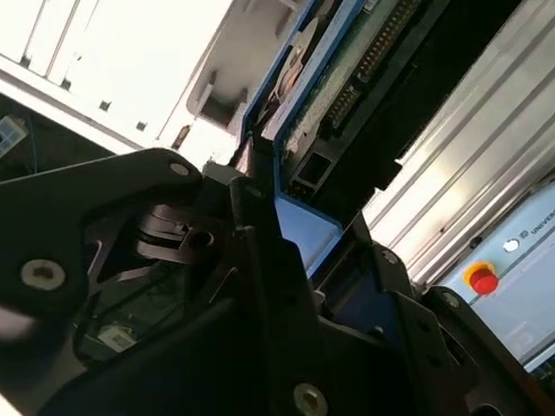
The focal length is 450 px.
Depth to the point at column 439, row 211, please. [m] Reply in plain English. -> The depth of the point at column 439, row 211 is 0.53 m.
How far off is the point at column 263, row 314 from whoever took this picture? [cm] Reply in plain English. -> The range from the camera to the point at column 263, row 314 is 8 cm.
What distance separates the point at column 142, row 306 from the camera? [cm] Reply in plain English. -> Relative to the camera, the point at column 142, row 306 sits at a depth of 163 cm.
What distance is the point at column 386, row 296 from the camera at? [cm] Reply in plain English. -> Along the camera's viewing axis, the point at column 386, row 296 is 11 cm out.
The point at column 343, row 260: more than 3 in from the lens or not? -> Yes.
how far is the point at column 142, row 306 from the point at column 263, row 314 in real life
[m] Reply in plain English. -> The distance from the point at column 263, row 314 to the point at column 142, row 306 is 1.67 m.
